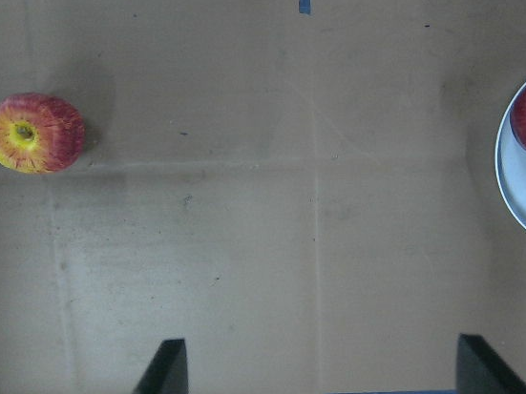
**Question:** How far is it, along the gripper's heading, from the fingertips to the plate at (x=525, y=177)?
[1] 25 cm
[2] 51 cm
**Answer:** 1

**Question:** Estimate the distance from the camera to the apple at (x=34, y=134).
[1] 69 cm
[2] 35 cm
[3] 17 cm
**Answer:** 2

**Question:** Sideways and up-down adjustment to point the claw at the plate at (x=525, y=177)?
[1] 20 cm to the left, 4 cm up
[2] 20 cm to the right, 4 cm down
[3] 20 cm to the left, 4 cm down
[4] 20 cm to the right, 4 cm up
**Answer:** 4

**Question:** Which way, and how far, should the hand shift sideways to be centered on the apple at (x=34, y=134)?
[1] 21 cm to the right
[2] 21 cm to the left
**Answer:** 2

